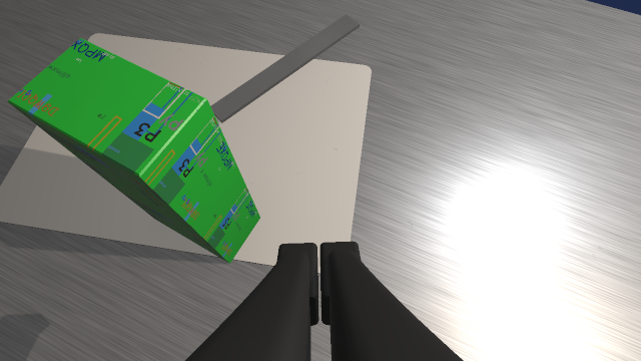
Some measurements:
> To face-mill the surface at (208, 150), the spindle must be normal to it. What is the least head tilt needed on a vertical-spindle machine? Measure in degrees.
90
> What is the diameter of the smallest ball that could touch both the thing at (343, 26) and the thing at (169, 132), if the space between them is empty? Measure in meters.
0.065
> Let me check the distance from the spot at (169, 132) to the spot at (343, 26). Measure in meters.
0.309
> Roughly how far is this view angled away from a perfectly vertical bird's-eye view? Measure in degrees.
26
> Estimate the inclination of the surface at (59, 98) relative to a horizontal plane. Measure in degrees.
0
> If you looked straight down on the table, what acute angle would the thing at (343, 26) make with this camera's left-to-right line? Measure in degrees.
43
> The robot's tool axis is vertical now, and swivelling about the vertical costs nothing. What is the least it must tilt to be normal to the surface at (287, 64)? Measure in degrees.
0
